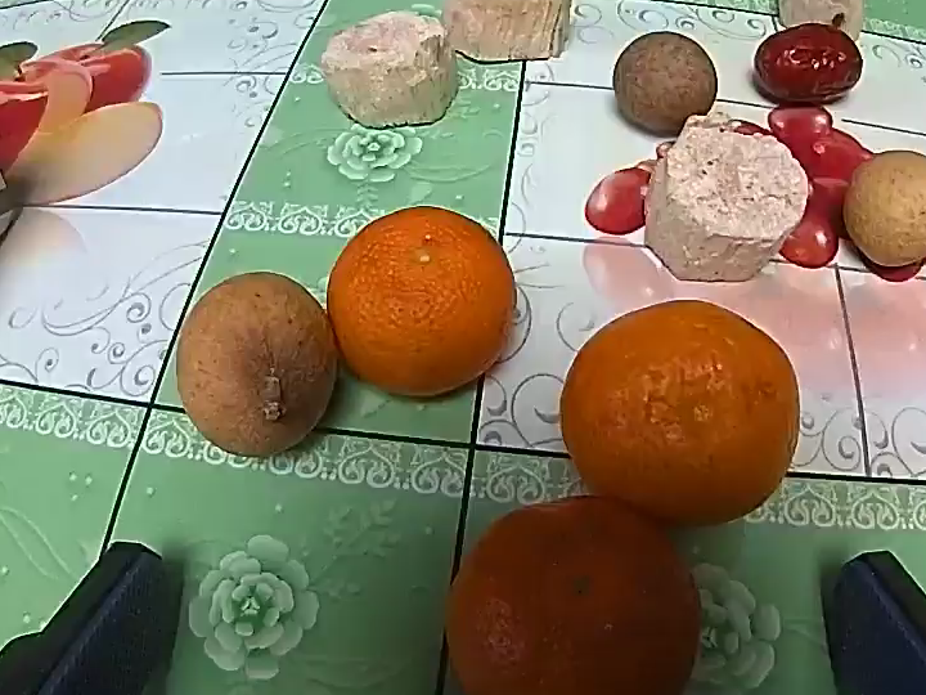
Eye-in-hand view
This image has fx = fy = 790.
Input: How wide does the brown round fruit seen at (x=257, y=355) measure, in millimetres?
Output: 24 mm
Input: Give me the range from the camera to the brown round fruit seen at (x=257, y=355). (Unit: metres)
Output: 0.110 m
